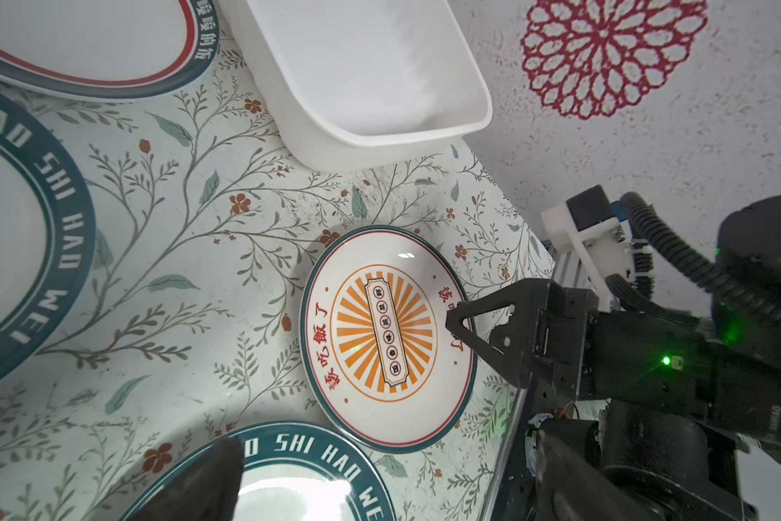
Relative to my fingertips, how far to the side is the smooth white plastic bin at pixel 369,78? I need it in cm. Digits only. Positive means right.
-2.6
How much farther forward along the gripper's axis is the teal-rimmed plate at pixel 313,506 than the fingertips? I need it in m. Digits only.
0.062
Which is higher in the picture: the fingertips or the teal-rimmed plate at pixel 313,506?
the fingertips
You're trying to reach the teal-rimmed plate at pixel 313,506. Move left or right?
left
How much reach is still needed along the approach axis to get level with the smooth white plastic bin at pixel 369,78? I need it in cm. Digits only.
34.0
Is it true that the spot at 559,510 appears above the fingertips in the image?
no
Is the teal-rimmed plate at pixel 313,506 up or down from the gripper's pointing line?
down
